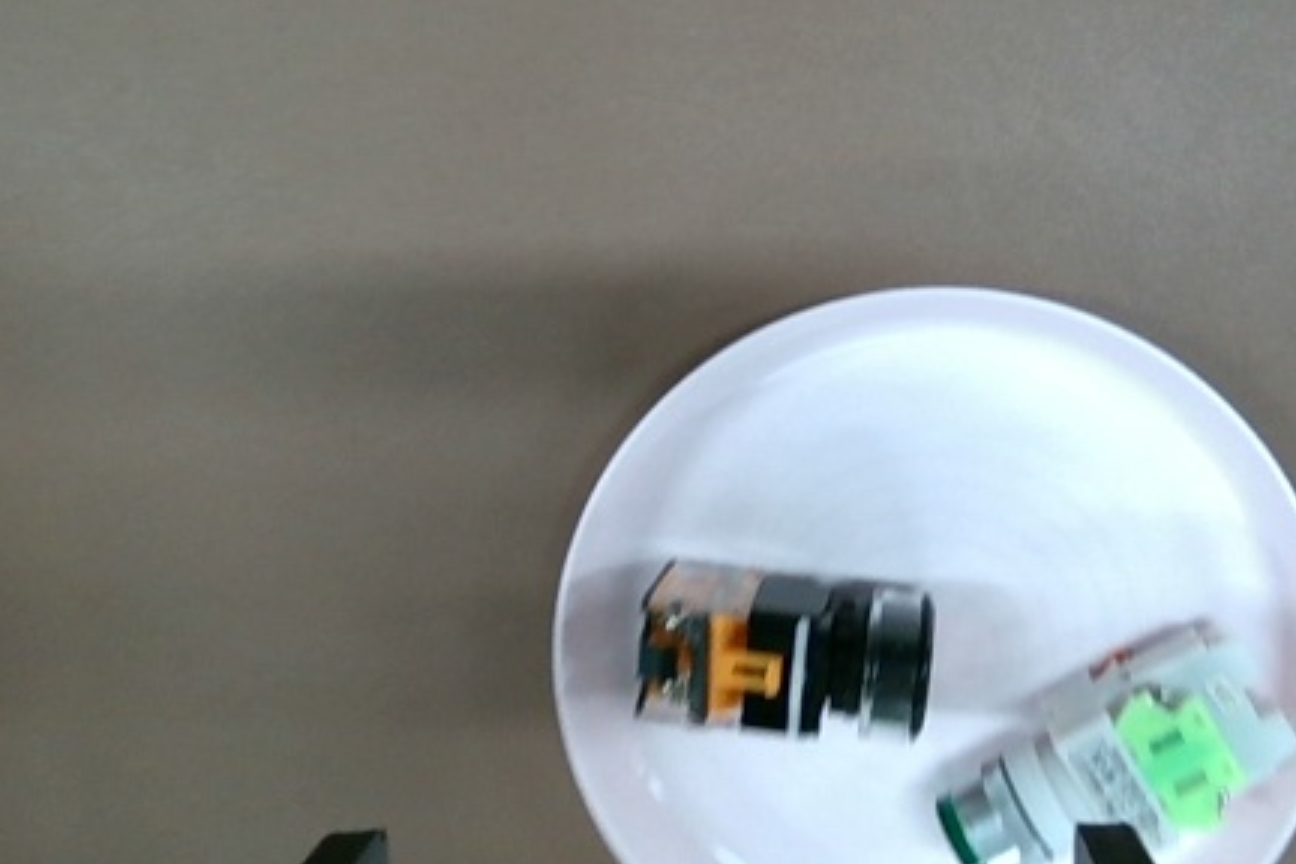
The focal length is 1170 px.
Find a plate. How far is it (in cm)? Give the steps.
Pixel: (997, 451)
Endpoints: (604, 838), (1279, 472)
Size in the image = sqrt((1279 - 604)**2 + (838 - 472)**2) = 768 px
True size ~ 18.5 cm
Distance from the camera = focal length * true size / size in the image = 1170 * 18.5 / 768 = 28.2 cm
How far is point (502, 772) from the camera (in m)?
0.307
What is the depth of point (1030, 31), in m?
0.266
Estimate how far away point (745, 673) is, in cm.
26.0
